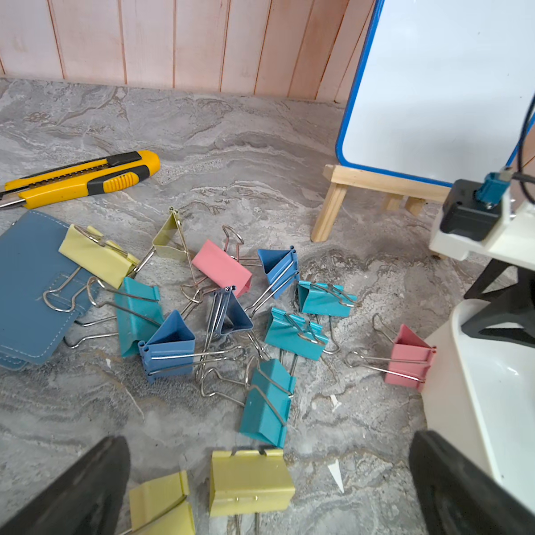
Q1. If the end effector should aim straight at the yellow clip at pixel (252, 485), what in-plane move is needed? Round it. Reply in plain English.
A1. 0 inches left and 4 inches down to line up with the yellow clip at pixel (252, 485).

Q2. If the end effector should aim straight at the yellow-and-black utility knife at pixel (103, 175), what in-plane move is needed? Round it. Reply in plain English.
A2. 6 inches left and 1 inch up to line up with the yellow-and-black utility knife.

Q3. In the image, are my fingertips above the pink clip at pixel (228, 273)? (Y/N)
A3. N.

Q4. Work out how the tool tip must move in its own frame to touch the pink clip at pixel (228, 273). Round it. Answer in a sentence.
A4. Using the gripper's own axes, the move from the fingertips to the pink clip at pixel (228, 273) is 1 inch left, 1 inch down and 7 inches forward.

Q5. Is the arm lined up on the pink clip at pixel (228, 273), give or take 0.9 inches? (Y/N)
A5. N

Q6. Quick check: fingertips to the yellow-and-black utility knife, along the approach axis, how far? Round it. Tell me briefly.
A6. Around 9 inches to go.

